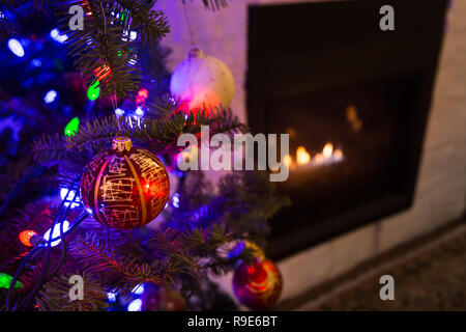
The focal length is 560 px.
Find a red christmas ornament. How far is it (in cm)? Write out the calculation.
Location: (124, 186)
Opposite edges: (81, 196), (168, 176)
Apparent size = sqrt((168 - 81)**2 + (196 - 176)**2) = 89 px
True size ~ 7.4 cm
Depth = focal length * true size / apparent size = 560 * 7.4 / 89 = 46.6 cm
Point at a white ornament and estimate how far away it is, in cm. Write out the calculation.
Location: (202, 81)
Opposite edges: (174, 71), (233, 93)
Apparent size = sqrt((233 - 174)**2 + (93 - 71)**2) = 63 px
True size ~ 6.3 cm
Depth = focal length * true size / apparent size = 560 * 6.3 / 63 = 56.0 cm
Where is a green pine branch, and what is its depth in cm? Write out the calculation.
Location: (130, 129)
Opposite edges: (31, 151), (236, 116)
Apparent size = sqrt((236 - 31)**2 + (151 - 116)**2) = 208 px
True size ~ 18.8 cm
Depth = focal length * true size / apparent size = 560 * 18.8 / 208 = 50.6 cm
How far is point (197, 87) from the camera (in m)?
0.554
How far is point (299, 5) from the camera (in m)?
0.817
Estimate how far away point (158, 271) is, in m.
0.503
